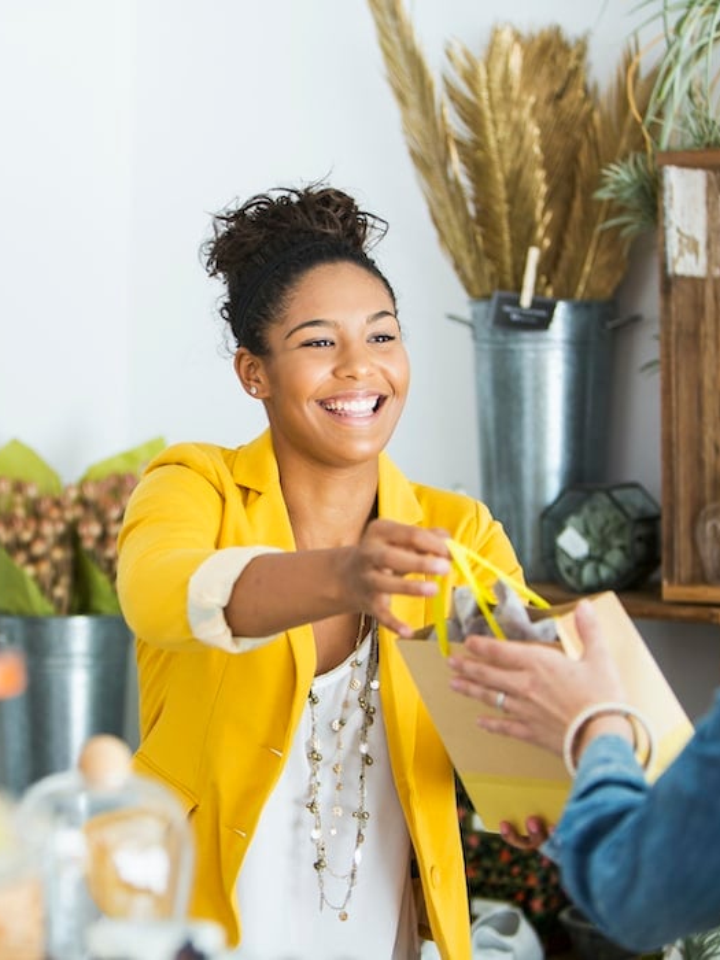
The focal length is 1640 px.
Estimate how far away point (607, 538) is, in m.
3.133
